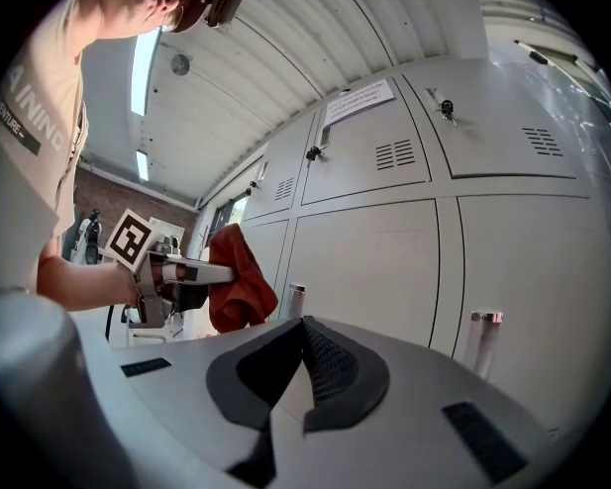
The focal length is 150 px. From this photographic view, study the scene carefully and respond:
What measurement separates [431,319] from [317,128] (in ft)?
1.771

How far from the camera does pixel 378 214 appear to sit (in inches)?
8.56

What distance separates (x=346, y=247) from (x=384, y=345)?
0.599 feet

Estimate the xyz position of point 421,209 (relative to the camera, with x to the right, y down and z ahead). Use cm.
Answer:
(16.2, -4.9, 17.6)

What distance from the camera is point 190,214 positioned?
139.39 inches

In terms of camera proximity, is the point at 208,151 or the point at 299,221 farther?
the point at 208,151

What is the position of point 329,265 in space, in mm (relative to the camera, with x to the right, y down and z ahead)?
(40, 36, 251)

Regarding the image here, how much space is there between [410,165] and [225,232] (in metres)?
0.314

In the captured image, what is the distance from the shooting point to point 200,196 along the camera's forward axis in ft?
11.531

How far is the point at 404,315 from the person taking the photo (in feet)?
0.522

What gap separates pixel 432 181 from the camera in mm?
171

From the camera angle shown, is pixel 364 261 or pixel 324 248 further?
pixel 324 248

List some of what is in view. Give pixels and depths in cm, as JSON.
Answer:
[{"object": "cloth", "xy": [240, 276], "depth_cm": 20.9}, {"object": "doors", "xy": [371, 255], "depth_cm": 20.9}]

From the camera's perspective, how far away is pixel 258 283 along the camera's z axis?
0.209 m

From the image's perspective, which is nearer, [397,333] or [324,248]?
[397,333]

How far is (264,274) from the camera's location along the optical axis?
1.178 ft

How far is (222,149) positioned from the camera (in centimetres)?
194.5

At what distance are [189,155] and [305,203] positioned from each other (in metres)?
3.021
